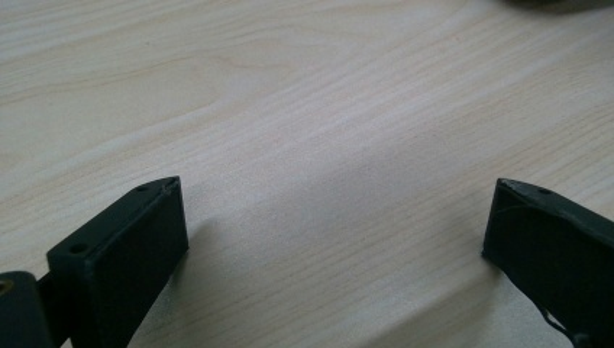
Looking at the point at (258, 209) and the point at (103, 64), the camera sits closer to the point at (258, 209).
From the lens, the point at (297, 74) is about thirteen centimetres away.
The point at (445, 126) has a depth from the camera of twelve centimetres.
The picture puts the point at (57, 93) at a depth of thirteen centimetres.
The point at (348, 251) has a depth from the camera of ten centimetres.
